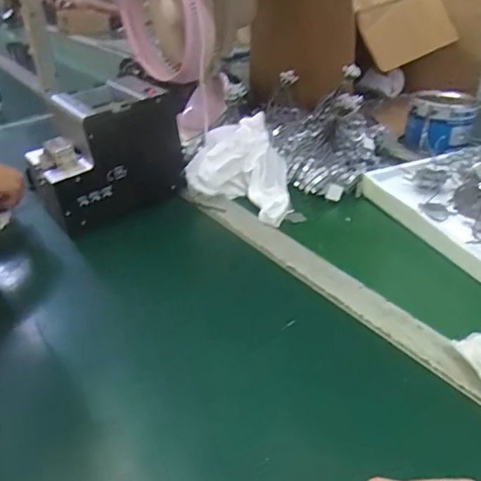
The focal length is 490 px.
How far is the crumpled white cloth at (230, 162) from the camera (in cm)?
66.1
